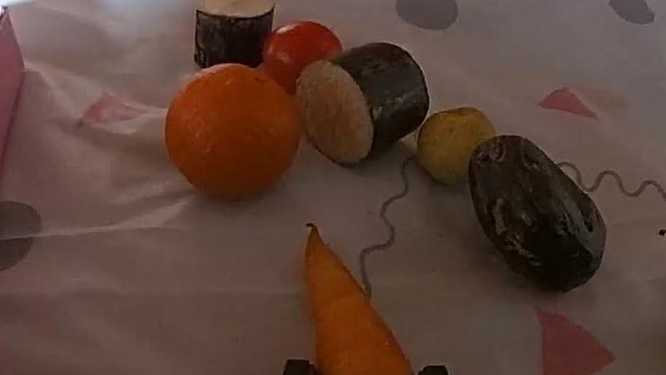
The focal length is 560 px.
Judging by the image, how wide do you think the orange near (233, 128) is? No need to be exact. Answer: 4cm
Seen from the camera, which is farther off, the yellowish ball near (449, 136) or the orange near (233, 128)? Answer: The yellowish ball
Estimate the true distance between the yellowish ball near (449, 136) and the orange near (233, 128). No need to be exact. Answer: 7cm
